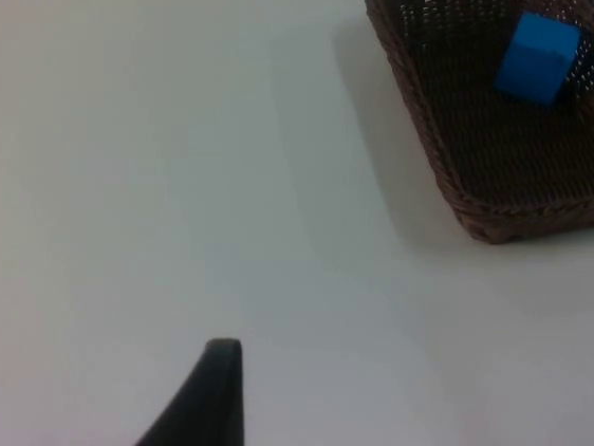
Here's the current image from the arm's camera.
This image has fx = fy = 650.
The large blue block located at (x=539, y=58) has a width of 5 cm.
The distance from the camera to the large blue block located at (x=539, y=58) comes out to 53 cm.
